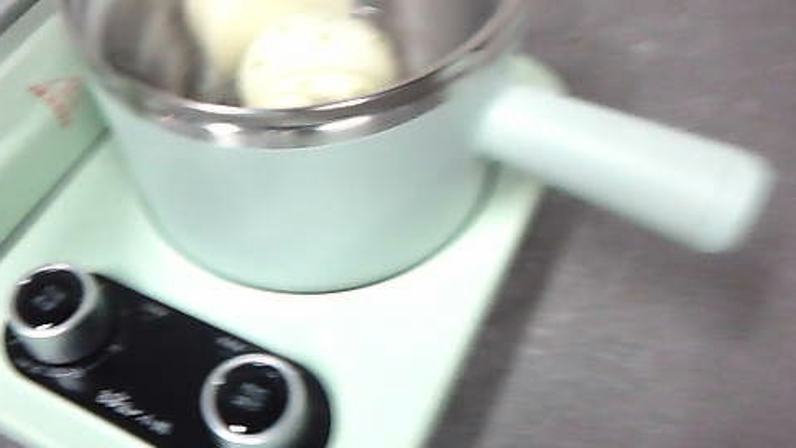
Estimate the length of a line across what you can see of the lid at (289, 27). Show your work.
True span ≈ 14.4 cm
Opposite edges: (69, 27), (517, 27)
Span in pixels = 517 - 69 = 448 px
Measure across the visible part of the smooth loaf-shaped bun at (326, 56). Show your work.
True span ≈ 5.6 cm
Opposite edges: (240, 71), (391, 45)
Span in pixels = √((391 - 240)² + (71 - 45)²) = 153 px
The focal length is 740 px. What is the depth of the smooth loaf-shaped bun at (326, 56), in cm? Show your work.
Distance = focal length · true span / span in pixels = 740 · 5.6 / 153 = 27.1 cm
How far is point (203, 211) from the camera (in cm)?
25.9
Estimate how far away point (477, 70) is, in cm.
22.5
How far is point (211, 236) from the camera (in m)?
0.27
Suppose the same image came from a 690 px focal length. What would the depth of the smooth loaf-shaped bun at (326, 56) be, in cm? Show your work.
Distance = focal length · true span / span in pixels = 690 · 5.6 / 153 = 25.3 cm
